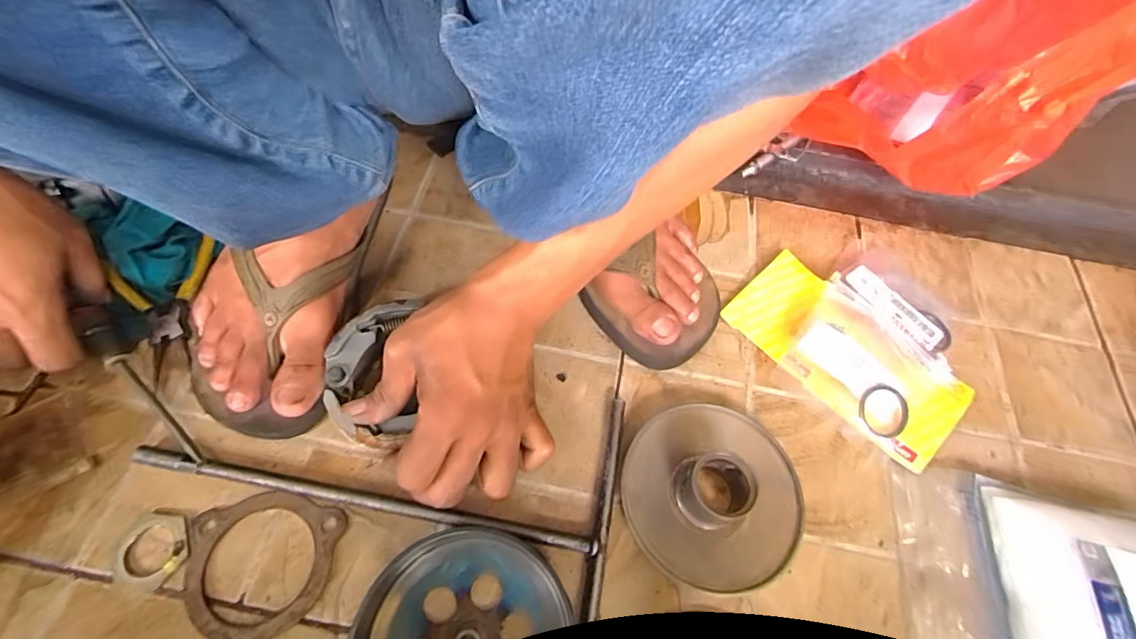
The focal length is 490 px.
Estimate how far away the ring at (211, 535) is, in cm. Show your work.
Endpoints: (187, 529), (346, 529)
Actual size ≈ 9.5 cm
Size in the image = 346 - 187 = 159 px
Distance = focal length × actual size / size in the image = 490 × 9.5 / 159 = 29.3 cm
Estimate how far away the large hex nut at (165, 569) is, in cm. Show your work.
Endpoints: (181, 513), (122, 585)
Actual size ≈ 5.6 cm
Size in the image = √((181 - 122)² + (585 - 513)²) = 93 px
Distance = focal length × actual size / size in the image = 490 × 5.6 / 93 = 29.5 cm
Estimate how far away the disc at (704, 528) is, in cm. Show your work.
Endpoints: (711, 404), (712, 593)
Actual size ≈ 12.2 cm
Size in the image = √((712 - 711)² + (593 - 404)²) = 189 px
Distance = focal length × actual size / size in the image = 490 × 12.2 / 189 = 31.6 cm
